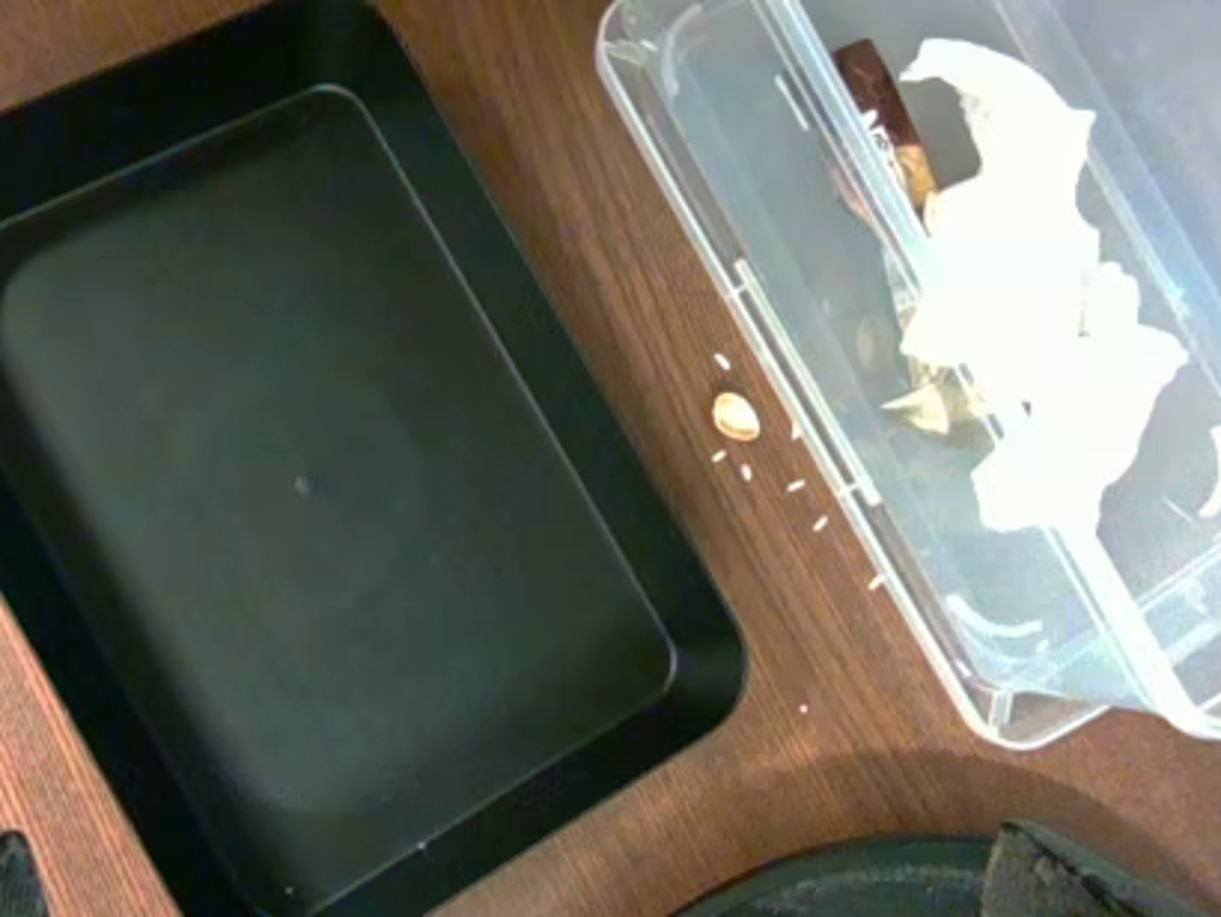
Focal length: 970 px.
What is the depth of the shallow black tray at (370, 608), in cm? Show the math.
Actual span ~ 28.0 cm
Edge pixels: (69, 88), (508, 856)
Apparent span = sqrt((508 - 69)**2 + (856 - 88)**2) = 885 px
Depth = focal length * actual span / apparent span = 970 * 28.0 / 885 = 30.7 cm
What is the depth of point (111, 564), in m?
0.316
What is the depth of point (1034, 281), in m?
0.343
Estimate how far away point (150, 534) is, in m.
0.319
